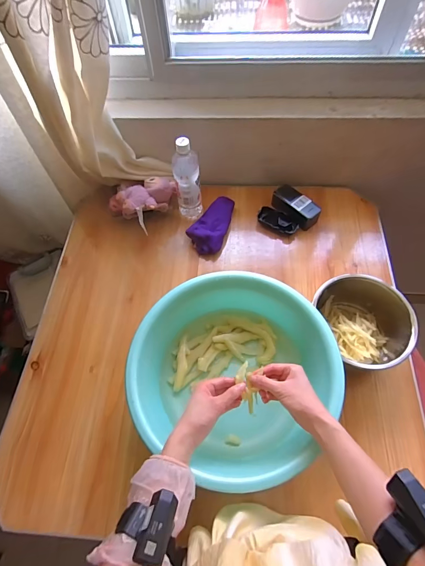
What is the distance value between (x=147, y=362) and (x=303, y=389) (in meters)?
0.292

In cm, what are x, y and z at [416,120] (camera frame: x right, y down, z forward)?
(48.8, -38.8, 76.4)

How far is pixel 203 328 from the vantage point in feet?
2.375

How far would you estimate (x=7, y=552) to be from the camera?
117.6 cm

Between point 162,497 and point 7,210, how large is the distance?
1.028 metres

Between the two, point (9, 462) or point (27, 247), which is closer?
point (9, 462)

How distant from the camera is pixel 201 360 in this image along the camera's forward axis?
26.78 inches

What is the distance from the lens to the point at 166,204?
0.849m

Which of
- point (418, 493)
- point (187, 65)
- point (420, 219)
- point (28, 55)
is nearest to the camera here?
point (418, 493)

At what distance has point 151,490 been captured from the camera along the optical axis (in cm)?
41.8

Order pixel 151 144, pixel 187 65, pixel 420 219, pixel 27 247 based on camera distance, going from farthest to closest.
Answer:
1. pixel 420 219
2. pixel 27 247
3. pixel 151 144
4. pixel 187 65

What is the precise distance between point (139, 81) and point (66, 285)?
53.4 cm

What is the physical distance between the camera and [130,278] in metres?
0.818

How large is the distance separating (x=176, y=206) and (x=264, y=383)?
556 mm

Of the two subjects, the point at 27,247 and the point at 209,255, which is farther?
the point at 27,247

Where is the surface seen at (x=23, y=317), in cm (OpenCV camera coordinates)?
(-66.3, 12.3, 112.5)

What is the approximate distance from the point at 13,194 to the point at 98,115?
39.6 cm

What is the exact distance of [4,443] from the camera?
63.6 cm

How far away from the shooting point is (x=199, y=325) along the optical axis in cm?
73.1

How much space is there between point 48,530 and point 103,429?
18.0 cm

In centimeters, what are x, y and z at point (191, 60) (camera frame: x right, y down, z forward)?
(-4.8, -51.9, 74.4)

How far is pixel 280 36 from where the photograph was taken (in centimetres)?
72.3

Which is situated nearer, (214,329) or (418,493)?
(418,493)
